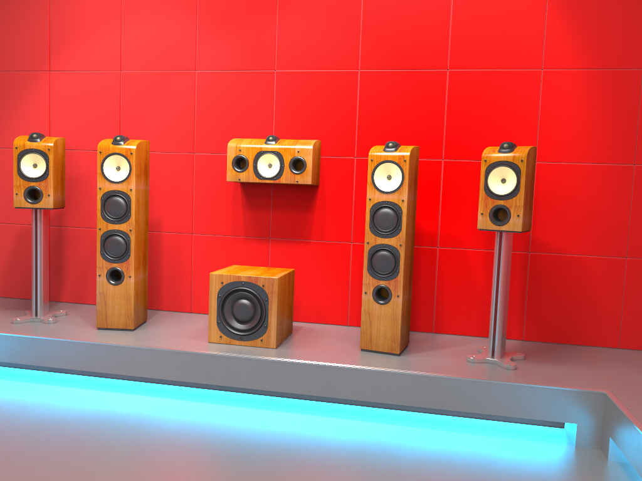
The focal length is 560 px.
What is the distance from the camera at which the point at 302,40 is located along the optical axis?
325 cm

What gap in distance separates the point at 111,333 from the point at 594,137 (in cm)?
278

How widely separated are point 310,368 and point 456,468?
30.2 inches

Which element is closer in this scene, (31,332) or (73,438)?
(73,438)

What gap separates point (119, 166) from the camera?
2.96m

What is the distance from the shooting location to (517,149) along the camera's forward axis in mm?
2561

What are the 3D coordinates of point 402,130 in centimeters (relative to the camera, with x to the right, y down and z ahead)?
(46, -63, 318)

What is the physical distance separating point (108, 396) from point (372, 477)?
142 centimetres

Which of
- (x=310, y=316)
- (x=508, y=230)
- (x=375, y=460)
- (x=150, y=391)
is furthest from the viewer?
(x=310, y=316)

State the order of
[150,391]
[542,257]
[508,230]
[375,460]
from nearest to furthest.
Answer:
[375,460] < [508,230] < [150,391] < [542,257]

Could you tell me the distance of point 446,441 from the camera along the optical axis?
237 cm

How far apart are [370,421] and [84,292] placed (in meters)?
2.14

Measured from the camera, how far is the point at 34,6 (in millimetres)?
3561

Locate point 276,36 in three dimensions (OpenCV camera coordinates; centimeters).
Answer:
(-26, -120, 328)

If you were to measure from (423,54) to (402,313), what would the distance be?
1473 millimetres

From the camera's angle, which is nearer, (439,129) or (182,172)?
(439,129)

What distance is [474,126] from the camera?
310cm

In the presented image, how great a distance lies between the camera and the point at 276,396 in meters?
2.81

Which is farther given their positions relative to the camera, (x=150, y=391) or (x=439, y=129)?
(x=439, y=129)

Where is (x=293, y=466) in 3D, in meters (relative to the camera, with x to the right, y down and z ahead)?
(-0.10, 0.85, 2.09)

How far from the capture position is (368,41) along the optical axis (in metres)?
3.18

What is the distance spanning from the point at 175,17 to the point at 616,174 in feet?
8.86

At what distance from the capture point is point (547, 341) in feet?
10.2
